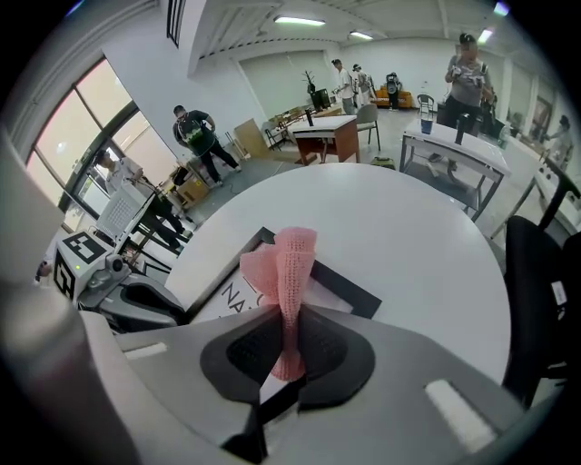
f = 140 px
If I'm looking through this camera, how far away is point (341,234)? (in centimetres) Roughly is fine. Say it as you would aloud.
Fifteen centimetres.

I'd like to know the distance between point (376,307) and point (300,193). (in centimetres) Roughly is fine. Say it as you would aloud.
Eighteen centimetres.

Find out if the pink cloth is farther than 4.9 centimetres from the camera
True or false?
True.

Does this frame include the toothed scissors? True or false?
False.

